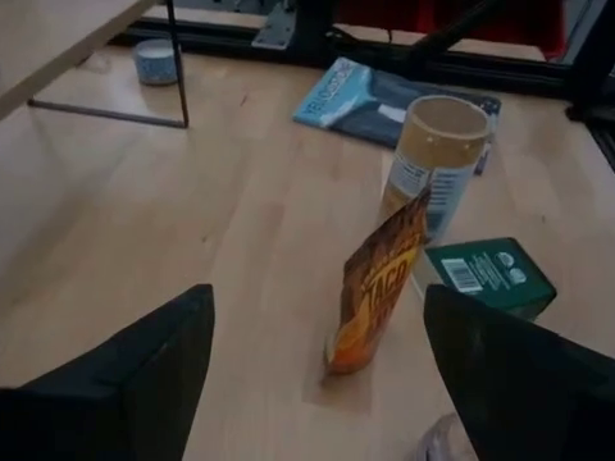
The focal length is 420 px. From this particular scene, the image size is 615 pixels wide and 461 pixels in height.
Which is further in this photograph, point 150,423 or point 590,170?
point 590,170

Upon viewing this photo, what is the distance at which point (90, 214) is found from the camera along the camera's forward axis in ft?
1.16

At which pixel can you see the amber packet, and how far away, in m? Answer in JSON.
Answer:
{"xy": [378, 288], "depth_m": 0.220}

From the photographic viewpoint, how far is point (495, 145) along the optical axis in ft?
1.57

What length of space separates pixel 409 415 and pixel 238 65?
1.632 feet

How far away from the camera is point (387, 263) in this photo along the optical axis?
0.699ft

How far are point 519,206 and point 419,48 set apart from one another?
0.909ft

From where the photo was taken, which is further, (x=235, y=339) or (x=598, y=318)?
(x=598, y=318)

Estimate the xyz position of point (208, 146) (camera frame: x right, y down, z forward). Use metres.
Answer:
(-0.107, -0.089, 0.438)

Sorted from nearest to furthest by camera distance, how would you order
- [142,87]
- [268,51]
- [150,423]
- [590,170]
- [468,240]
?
1. [150,423]
2. [468,240]
3. [590,170]
4. [142,87]
5. [268,51]

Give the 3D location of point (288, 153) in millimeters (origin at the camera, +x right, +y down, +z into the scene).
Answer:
(-20, -82, 439)

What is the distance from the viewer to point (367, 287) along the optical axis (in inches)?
8.17

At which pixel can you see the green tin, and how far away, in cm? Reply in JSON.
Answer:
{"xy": [488, 277], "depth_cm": 30.2}

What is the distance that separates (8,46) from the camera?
24.9 centimetres

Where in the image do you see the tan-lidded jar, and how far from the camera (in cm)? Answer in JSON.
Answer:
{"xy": [437, 151], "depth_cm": 28.6}

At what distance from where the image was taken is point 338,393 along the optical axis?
26.1 cm

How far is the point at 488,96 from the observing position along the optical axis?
56.2 centimetres

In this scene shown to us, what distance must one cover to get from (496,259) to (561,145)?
260 millimetres

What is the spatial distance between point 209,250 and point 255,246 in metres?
0.04

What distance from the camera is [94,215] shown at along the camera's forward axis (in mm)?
352
